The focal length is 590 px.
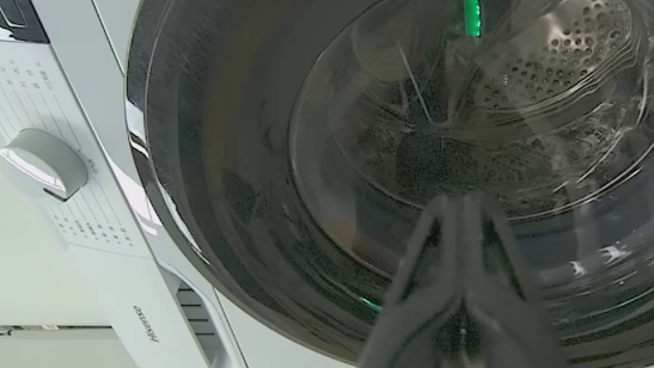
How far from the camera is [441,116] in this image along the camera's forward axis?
0.447 m

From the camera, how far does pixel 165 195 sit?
0.429 m

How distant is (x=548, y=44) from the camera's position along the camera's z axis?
0.391 m

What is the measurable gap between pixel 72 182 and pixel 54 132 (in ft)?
0.128

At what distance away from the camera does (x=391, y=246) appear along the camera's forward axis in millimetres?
502

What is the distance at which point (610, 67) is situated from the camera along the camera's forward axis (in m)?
0.391

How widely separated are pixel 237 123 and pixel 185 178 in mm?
55

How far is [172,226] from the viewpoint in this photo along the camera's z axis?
0.450 metres

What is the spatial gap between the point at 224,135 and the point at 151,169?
2.21 inches

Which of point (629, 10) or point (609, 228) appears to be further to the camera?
point (609, 228)

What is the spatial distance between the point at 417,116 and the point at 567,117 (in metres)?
0.115

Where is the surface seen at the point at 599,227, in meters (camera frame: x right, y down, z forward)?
(0.233, 0.038, 0.482)

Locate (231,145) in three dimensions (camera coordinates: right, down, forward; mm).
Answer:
(-59, -25, 402)

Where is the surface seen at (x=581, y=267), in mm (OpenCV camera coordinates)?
(220, 73, 490)

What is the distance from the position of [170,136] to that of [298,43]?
103 mm

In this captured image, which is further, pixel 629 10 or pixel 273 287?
pixel 273 287

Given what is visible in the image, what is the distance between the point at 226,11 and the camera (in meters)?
0.328

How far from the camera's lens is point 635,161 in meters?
0.439

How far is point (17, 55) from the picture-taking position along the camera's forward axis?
0.438 meters

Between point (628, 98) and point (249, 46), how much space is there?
268 mm

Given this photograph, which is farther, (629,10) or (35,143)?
(35,143)
